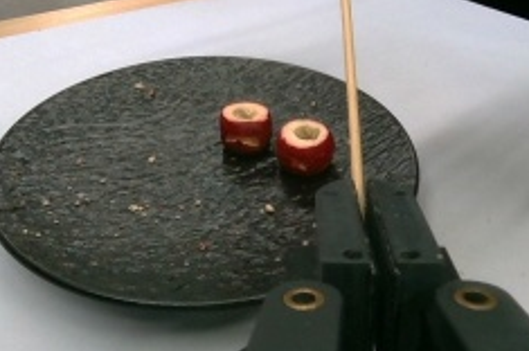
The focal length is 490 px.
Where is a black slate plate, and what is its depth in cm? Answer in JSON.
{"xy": [129, 212], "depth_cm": 22.3}
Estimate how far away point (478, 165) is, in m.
0.293
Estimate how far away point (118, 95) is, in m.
0.289
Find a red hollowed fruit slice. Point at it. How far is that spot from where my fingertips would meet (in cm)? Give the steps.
Where the fingertips would meet: at (352, 226), depth ≈ 11.4 cm
Red hollowed fruit slice: at (305, 140), depth ≈ 25.7 cm
Ahead = object depth − fingertip depth = 25.7 − 11.4 = 14.3 cm
Right of the fingertips ≈ -1.3 cm
Down from the fingertips ≈ -3.5 cm
Distance = √(ahead² + right² + down²) = √(14.3² + (-1.3)² + (-3.5)²) = 14.8 cm
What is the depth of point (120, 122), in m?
0.274
